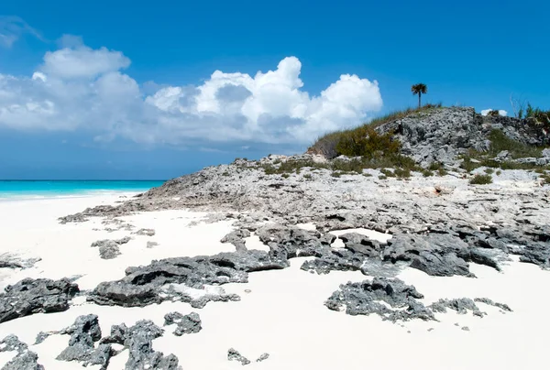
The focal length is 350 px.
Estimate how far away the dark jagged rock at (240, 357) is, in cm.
401.2
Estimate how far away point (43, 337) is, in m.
4.395
